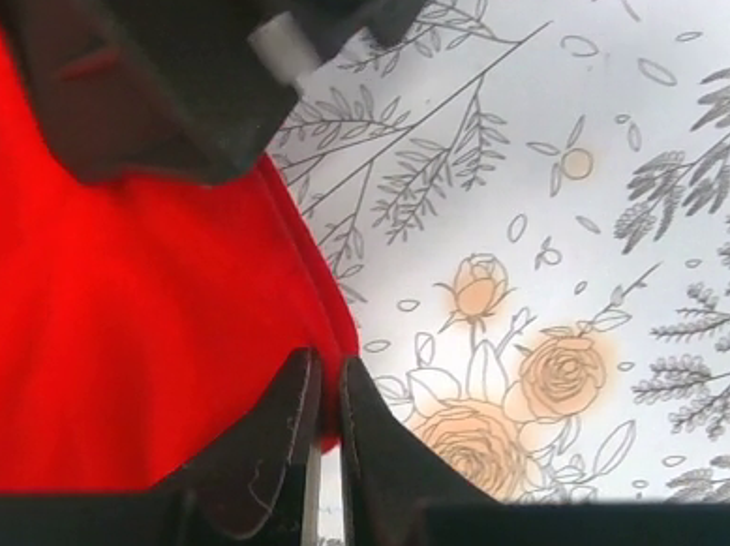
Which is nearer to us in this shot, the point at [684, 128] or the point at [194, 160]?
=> the point at [194, 160]
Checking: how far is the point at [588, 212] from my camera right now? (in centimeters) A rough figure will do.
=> 22 centimeters
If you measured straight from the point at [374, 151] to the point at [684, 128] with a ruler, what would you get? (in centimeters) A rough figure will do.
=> 9 centimeters
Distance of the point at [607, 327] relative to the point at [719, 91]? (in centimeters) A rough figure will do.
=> 8 centimeters
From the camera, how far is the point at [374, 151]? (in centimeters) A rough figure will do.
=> 21 centimeters
